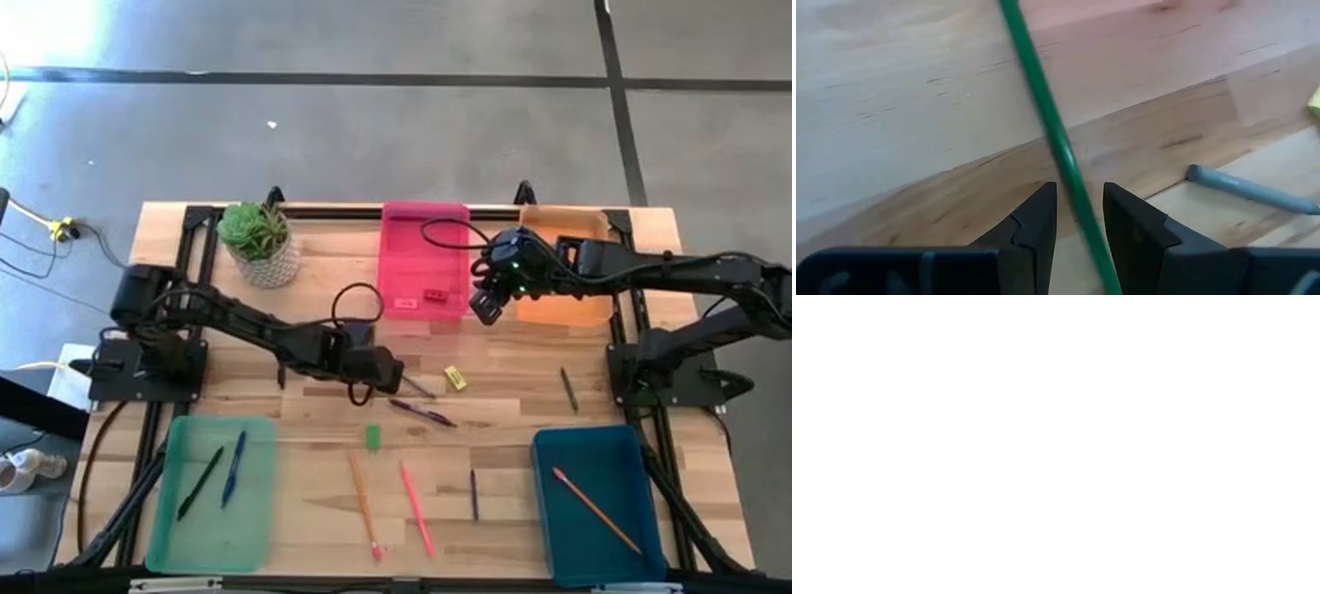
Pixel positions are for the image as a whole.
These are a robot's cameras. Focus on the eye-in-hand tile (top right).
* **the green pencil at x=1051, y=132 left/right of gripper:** Left.
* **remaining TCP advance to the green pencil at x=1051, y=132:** 13 millimeters.
